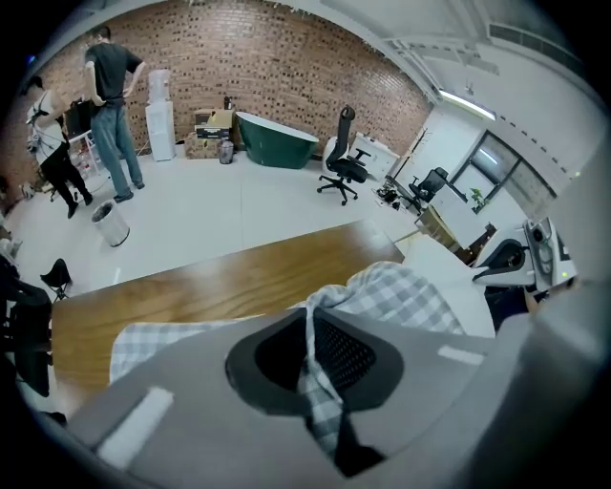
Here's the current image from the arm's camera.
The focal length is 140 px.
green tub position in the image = [276, 139]
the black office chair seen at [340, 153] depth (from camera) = 1.85 m
